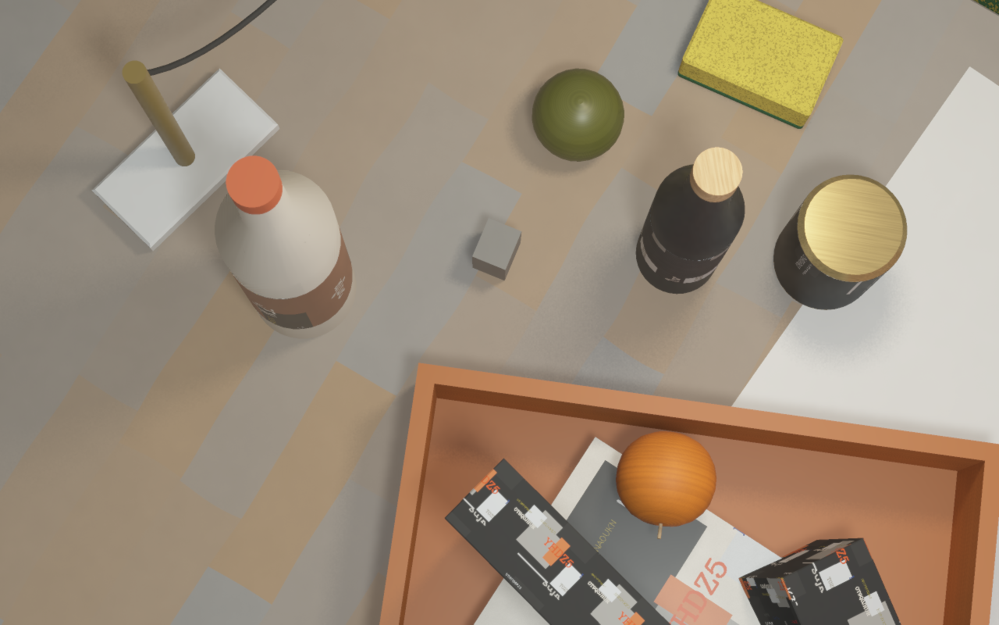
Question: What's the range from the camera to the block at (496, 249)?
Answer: 128 cm.

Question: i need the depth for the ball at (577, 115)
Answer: 127 cm.

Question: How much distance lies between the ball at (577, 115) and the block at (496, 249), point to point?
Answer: 11 cm.

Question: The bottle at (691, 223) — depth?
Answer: 115 cm.

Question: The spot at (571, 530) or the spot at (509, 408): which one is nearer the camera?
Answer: The spot at (571, 530).

